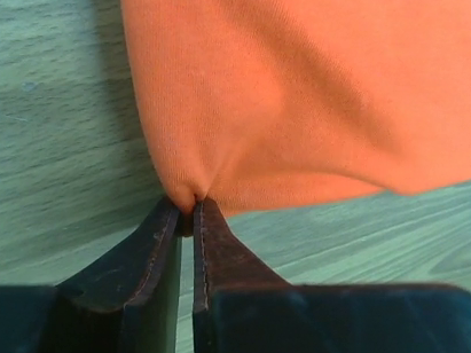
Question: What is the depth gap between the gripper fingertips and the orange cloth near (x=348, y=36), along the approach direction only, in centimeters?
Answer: 3.2 cm

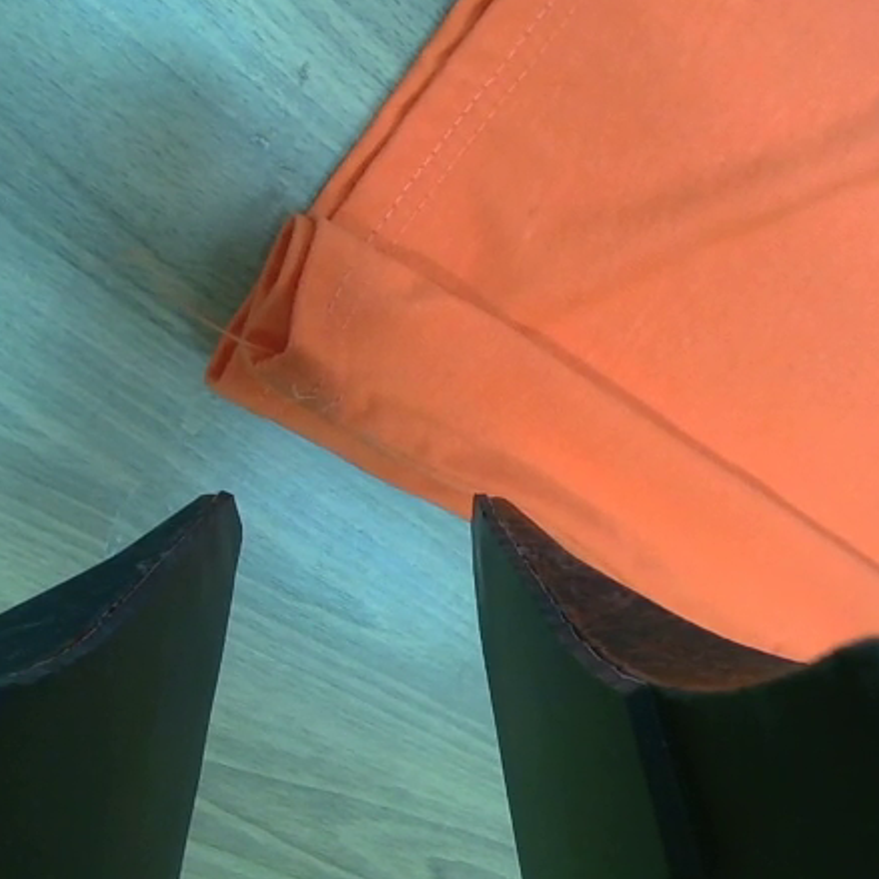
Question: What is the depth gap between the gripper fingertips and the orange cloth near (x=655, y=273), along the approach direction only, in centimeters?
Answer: 8.8 cm

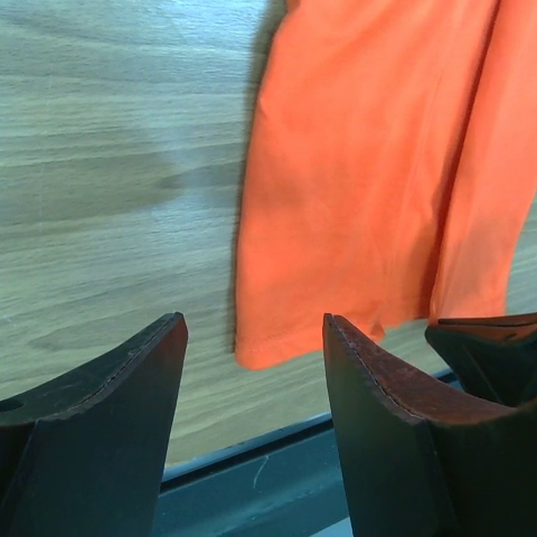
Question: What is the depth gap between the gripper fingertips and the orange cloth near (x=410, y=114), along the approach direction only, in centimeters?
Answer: 13.5 cm

